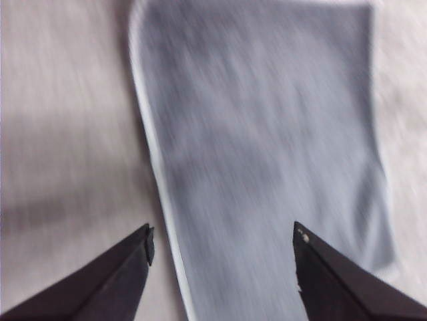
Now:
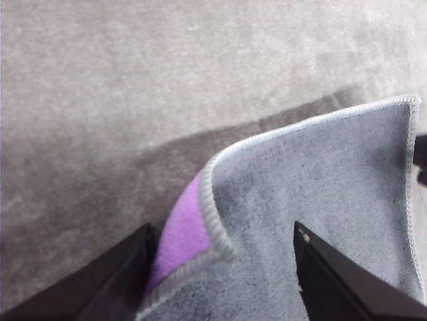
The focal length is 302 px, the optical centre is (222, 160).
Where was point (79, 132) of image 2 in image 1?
out of view
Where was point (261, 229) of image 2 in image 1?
[238, 63]
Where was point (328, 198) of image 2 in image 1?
[298, 70]
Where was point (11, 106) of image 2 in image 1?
out of view
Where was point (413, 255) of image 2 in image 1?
[379, 155]
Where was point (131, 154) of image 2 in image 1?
out of view
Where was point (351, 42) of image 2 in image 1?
out of view
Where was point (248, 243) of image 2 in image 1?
[227, 66]
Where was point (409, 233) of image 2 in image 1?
[375, 135]
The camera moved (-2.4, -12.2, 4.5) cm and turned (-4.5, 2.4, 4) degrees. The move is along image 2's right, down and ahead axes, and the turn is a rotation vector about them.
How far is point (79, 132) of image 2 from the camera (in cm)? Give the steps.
Match in image 1: out of view, so can't triangulate
Depth ≈ 11.3 cm
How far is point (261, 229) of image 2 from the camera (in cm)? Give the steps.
Match in image 1: (238, 63)
Lens distortion: small
With the camera's turn undone = (238, 63) rotated by (4.5, -2.4, -4) degrees = (218, 36)
Parallax in y = 36 - 229 = -193 px
Pixels from centre = 36 - 160 = -124 px
Depth = (focal length · move down - pixels from centre · move ahead) / parallax = (302 · (-12.2) - (-124) · 4.5) / (-193) = (-3684.4 - (-558)) / (-193) = -3126.4 / (-193) = 16.2 cm
